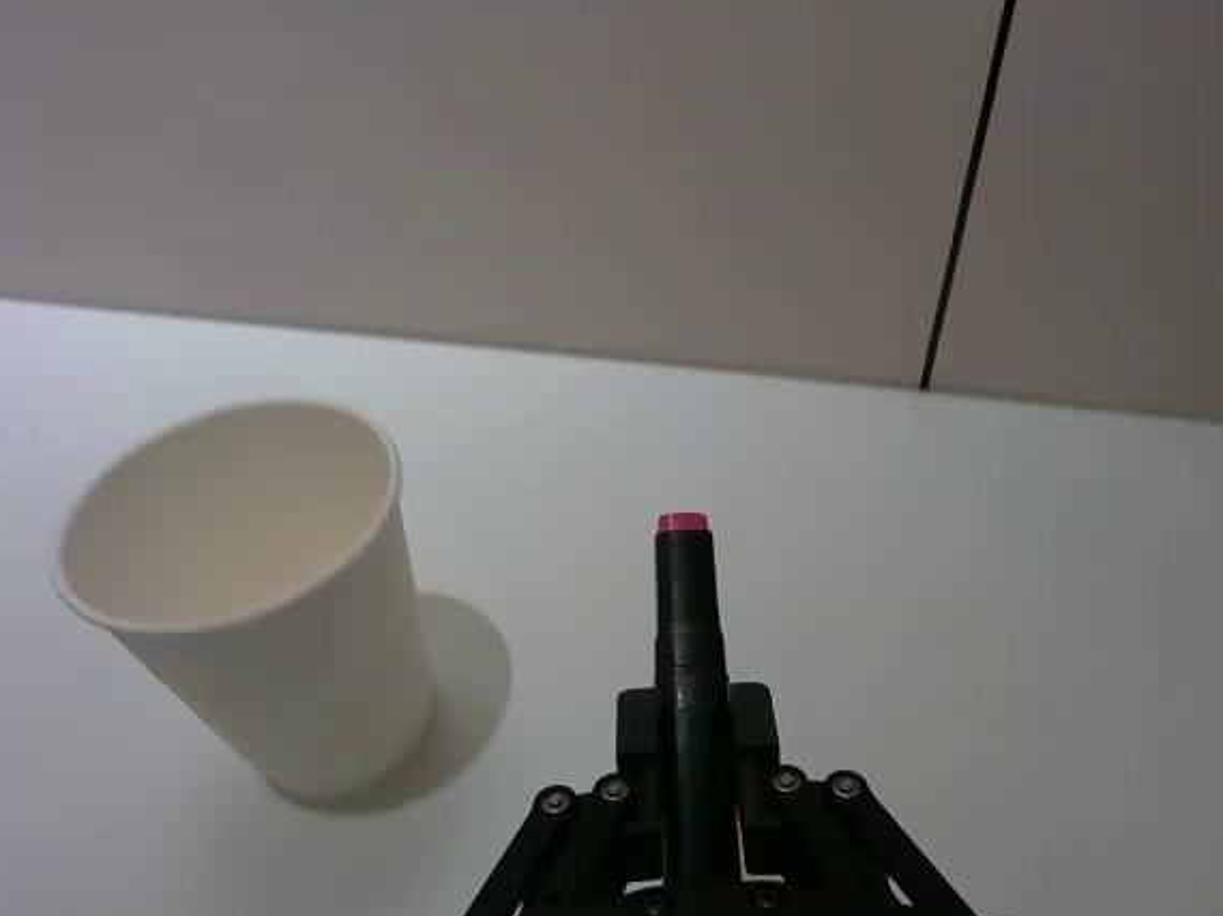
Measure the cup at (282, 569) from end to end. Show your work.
Actual span ≈ 13.9 cm
Opposite edges: (141, 446), (433, 699)
Span in pixels = √((433 - 141)² + (699 - 446)²) = 386 px
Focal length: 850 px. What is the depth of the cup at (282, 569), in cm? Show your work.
Depth = focal length × actual span / span in pixels = 850 × 13.9 / 386 = 30.6 cm
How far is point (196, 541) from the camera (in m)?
0.290
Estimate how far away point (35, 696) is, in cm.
34.1
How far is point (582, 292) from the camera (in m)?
0.520
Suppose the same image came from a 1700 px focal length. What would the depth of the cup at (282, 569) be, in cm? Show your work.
Depth = focal length × actual span / span in pixels = 1700 × 13.9 / 386 = 61.2 cm
